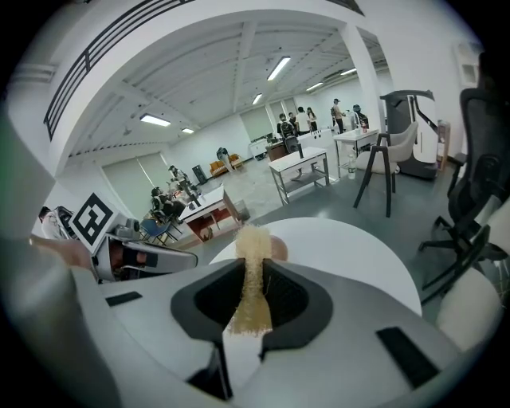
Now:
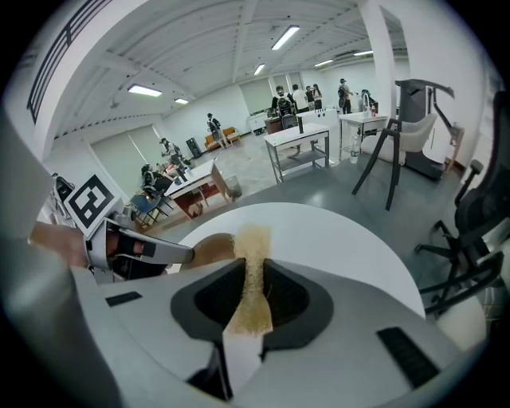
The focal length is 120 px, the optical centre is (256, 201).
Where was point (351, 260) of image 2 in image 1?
[348, 246]
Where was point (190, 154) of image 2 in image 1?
[196, 181]
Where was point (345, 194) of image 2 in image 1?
[347, 208]
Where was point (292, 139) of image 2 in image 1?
[294, 164]
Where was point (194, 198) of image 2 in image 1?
[205, 222]
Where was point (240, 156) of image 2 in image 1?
[245, 181]
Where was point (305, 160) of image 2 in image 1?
[307, 181]
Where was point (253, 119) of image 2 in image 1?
[254, 146]
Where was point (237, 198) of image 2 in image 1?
[245, 220]
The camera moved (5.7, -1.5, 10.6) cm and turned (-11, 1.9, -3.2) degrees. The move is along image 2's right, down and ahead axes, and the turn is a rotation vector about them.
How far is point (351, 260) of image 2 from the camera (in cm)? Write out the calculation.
In image 1: (348, 246)
Lens distortion: too large to triangulate
Estimated depth ≈ 13.1 cm
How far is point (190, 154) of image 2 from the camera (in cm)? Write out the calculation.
In image 1: (196, 181)
Lens distortion: too large to triangulate
Estimated depth ≈ 543.0 cm
